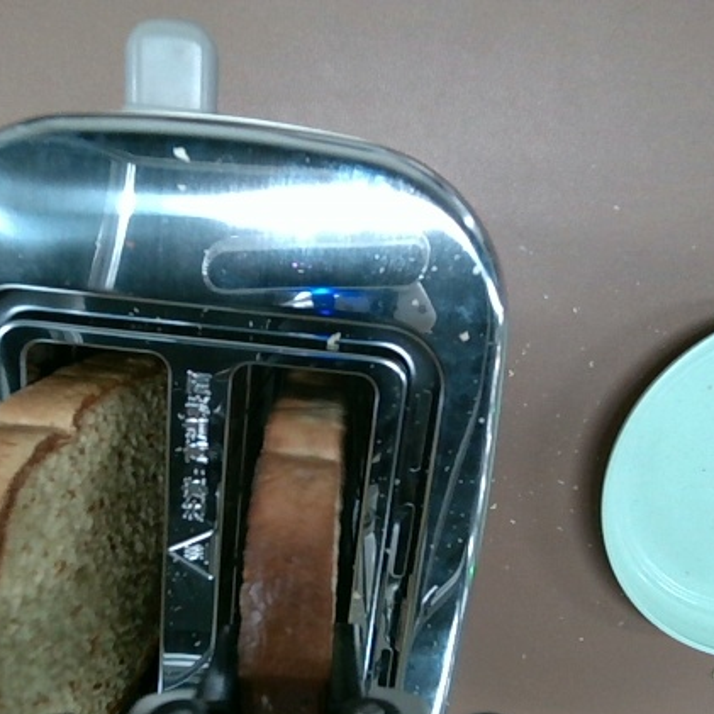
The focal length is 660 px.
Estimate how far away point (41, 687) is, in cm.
15.5
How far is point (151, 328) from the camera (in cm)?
15.8
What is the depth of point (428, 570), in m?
0.176
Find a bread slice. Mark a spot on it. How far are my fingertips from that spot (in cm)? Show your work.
Where the fingertips would meet: at (290, 662), depth ≈ 16.4 cm
Bread slice: at (294, 518), depth ≈ 14.5 cm
Forward = object depth - fingertip depth = 14.5 - 16.4 = -1.9 cm
Right of the fingertips ≈ 0.2 cm
Down from the fingertips ≈ -3.9 cm
Straight-line distance = sqrt(forward^2 + right^2 + down^2) = sqrt((-1.9)^2 + 0.2^2 + (-3.9)^2) = 4.3 cm
